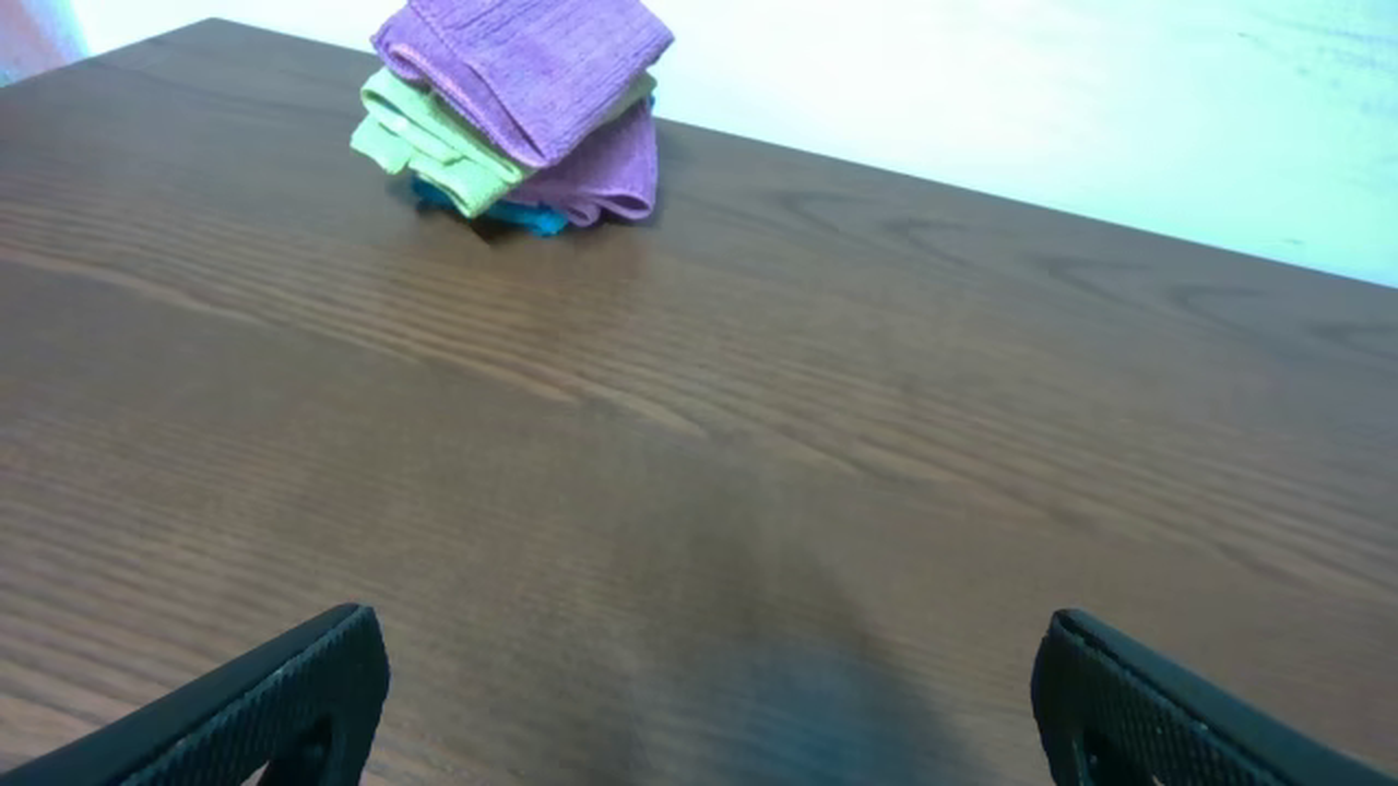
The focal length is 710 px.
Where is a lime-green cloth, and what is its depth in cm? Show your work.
Position in the image: (416, 138)
Endpoints: (363, 100), (498, 196)
Span in pixels = √((498 − 363)² + (196 − 100)²) = 166 px
True span ≈ 8.9 cm
Distance = focal length × true span / span in pixels = 710 × 8.9 / 166 = 38.1 cm
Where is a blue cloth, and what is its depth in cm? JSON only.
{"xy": [540, 219], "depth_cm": 42.4}
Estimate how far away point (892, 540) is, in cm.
29.9
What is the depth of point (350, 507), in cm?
27.1
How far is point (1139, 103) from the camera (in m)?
0.54
